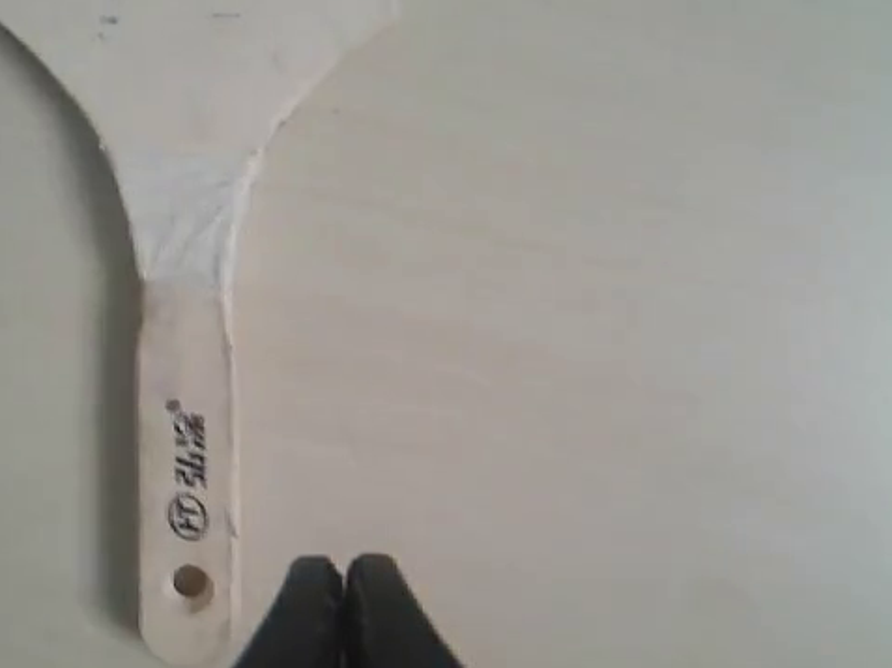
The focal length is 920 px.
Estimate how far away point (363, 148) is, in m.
0.220
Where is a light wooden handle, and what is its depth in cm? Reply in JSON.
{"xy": [186, 358], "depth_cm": 21.9}
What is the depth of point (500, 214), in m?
0.225
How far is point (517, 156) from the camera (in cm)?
22.2
